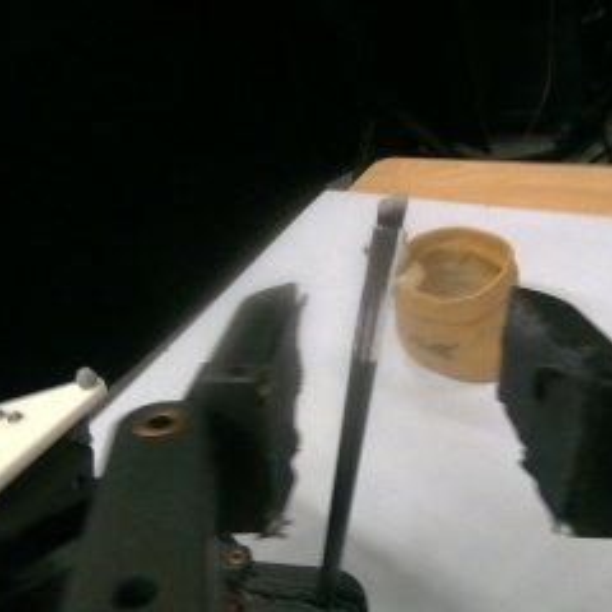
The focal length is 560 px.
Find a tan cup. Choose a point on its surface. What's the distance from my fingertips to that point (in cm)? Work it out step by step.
Where the fingertips would meet: pixel (389, 337), depth: about 11.2 cm
Tan cup: pixel (457, 276), depth: about 37.6 cm
Forward = object depth - fingertip depth = 37.6 - 11.2 = 26.4 cm
Right of the fingertips: about 6.7 cm
Down from the fingertips: about -2.6 cm
Distance = sqrt(forward^2 + right^2 + down^2) = sqrt(26.4^2 + 6.7^2 + (-2.6)^2) = 27.4 cm
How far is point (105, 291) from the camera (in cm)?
123.9
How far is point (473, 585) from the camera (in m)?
0.272
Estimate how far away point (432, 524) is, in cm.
30.2
